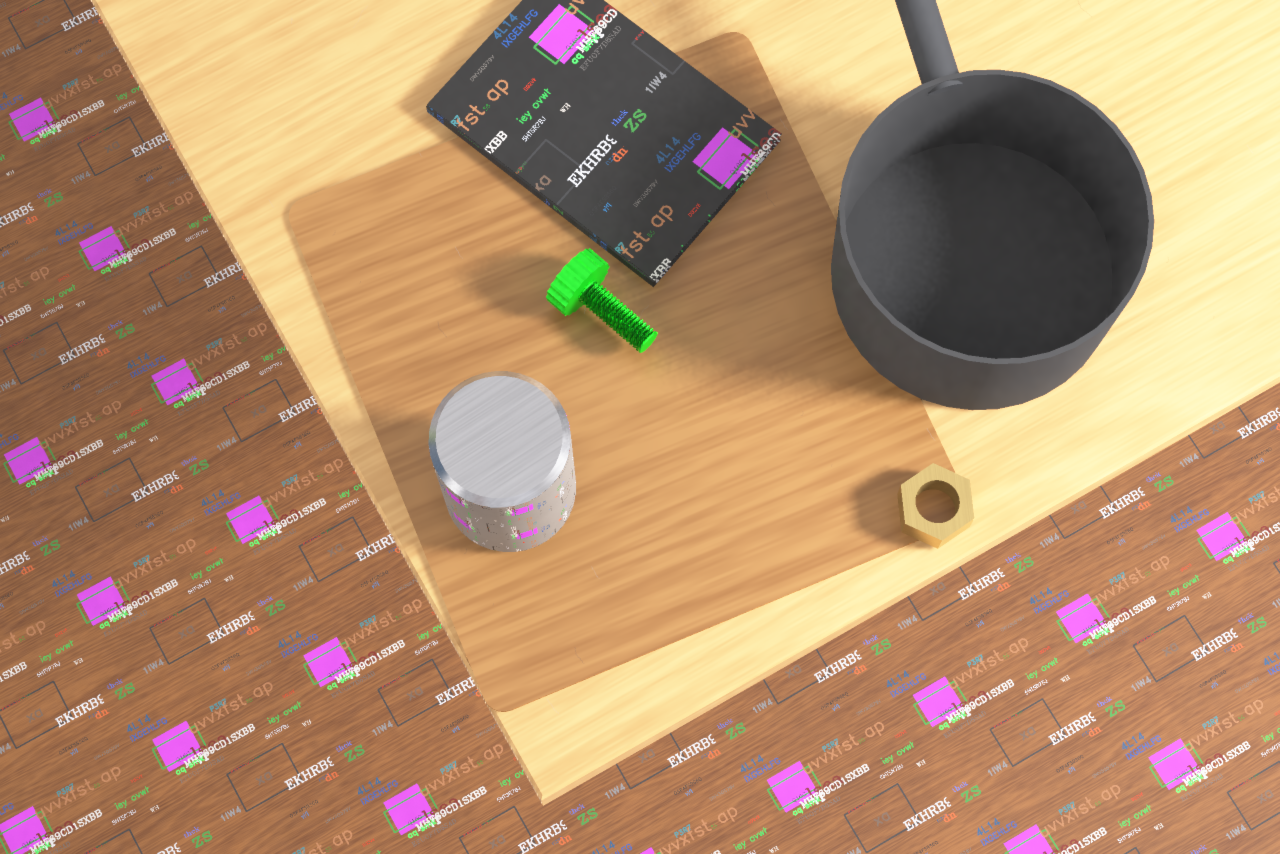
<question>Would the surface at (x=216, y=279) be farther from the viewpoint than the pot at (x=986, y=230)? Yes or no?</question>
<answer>yes</answer>
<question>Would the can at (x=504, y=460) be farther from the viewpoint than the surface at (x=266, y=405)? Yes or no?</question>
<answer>no</answer>
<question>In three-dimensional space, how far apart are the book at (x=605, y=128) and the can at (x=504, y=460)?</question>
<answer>0.25 metres</answer>
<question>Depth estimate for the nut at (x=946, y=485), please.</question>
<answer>1.34 metres</answer>
